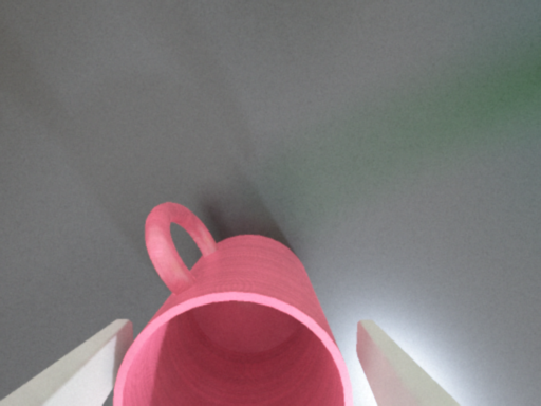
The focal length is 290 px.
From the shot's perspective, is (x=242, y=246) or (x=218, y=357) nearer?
(x=242, y=246)

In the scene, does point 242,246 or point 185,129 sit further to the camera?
point 185,129

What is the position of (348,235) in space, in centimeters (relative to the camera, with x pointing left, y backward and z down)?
(-5.3, -20.1, 2.2)

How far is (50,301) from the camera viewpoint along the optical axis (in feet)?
0.660

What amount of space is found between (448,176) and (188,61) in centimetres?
18.9

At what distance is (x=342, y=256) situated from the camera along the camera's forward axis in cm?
20.2

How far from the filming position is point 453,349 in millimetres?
210

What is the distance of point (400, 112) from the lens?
194mm

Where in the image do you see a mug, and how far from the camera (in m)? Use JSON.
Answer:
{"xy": [231, 333], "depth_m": 0.201}

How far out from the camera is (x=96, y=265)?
0.200 metres

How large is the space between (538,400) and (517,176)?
0.546 ft

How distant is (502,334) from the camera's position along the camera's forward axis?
8.24 inches

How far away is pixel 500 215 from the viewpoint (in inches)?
7.93

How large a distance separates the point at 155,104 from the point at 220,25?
2.56 inches

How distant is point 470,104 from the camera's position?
194mm

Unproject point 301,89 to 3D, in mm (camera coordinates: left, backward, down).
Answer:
(-20, -191, -75)

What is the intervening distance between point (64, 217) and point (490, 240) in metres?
0.292
